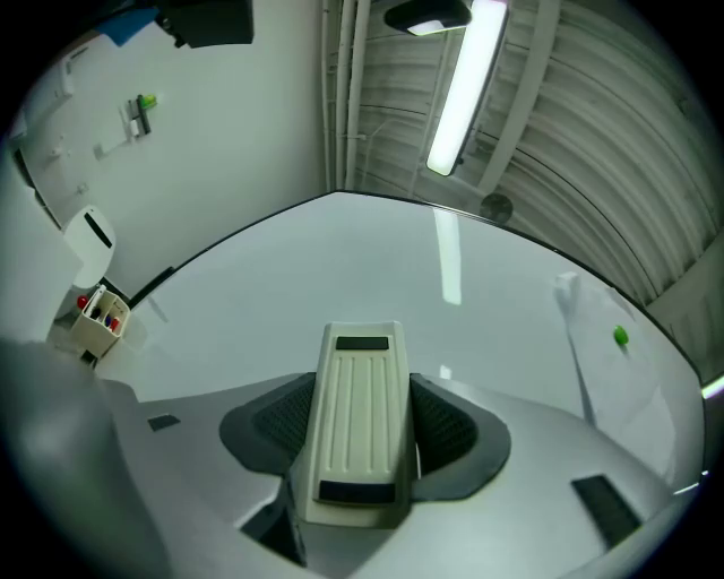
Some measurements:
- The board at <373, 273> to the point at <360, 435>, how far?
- 15.9 centimetres
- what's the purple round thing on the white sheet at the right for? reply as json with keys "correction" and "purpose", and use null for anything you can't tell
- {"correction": "the round thing on the white sheet is green, not purple", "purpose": null}
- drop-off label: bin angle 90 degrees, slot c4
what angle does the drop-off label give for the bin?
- the label gives a bin angle of 90 degrees.
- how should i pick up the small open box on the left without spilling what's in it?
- keep it upright and lift gently
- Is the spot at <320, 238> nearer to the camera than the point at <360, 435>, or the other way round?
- the point at <360, 435>
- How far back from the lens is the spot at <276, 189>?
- 155.1 centimetres
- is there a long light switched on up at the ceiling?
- yes, it's on
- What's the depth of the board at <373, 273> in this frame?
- 19.9 centimetres
